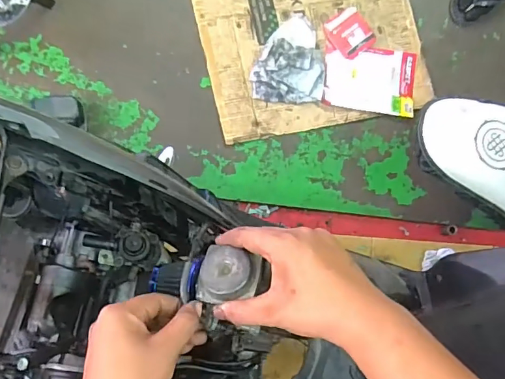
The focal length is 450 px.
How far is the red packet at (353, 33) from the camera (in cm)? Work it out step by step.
Edges: (336, 15), (361, 51)
Physical span: about 12.3 cm
Span in pixels = sqrt((361 - 336)^2 + (51 - 15)^2) = 44 px
Depth = focal length * physical span / span in pixels = 450 * 12.3 / 44 = 125.8 cm
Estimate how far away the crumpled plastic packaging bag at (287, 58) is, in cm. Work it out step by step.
Edges: (294, 13), (293, 104)
Physical span: about 24.7 cm
Span in pixels = sqrt((294 - 293)^2 + (104 - 13)^2) = 91 px
Depth = focal length * physical span / span in pixels = 450 * 24.7 / 91 = 122.1 cm
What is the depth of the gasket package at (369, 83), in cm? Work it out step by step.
Edges: (325, 83), (414, 83)
Physical span: about 25.2 cm
Span in pixels = 414 - 325 = 89 px
Depth = focal length * physical span / span in pixels = 450 * 25.2 / 89 = 127.4 cm
